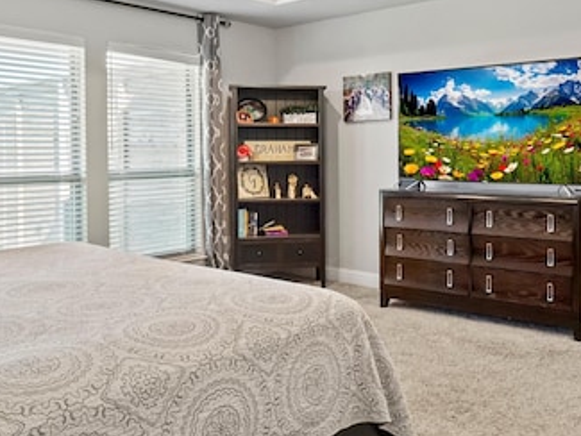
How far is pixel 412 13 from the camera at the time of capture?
476 centimetres

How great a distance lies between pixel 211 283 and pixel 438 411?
54.3 inches

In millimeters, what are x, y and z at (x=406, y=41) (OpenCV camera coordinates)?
(971, -1467, 4822)

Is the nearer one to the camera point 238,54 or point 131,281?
point 131,281

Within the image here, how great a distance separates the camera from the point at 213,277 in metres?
2.23

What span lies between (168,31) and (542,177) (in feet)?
10.3

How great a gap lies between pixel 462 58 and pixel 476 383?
253 centimetres

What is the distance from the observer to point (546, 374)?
10.7 feet

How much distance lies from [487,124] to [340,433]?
3146 millimetres

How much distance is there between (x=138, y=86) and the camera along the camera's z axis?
4.75 meters

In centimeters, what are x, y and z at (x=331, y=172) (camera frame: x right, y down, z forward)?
(39, -43, 551)

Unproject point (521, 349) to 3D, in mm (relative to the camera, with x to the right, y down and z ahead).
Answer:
(1410, 794, 3639)

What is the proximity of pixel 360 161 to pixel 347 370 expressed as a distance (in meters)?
3.59

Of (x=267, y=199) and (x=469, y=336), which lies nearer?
(x=469, y=336)

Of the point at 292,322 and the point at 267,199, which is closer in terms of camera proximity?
the point at 292,322

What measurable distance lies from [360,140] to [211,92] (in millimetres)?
1352

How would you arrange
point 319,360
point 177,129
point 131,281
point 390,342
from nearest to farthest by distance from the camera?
point 319,360 < point 131,281 < point 390,342 < point 177,129

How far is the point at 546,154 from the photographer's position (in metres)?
4.11

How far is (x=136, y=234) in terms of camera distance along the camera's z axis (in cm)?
484

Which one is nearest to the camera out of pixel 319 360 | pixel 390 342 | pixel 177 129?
pixel 319 360

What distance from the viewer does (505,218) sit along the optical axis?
4.00 m

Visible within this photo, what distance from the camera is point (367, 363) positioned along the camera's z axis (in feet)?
6.27

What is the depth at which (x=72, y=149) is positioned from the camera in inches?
173
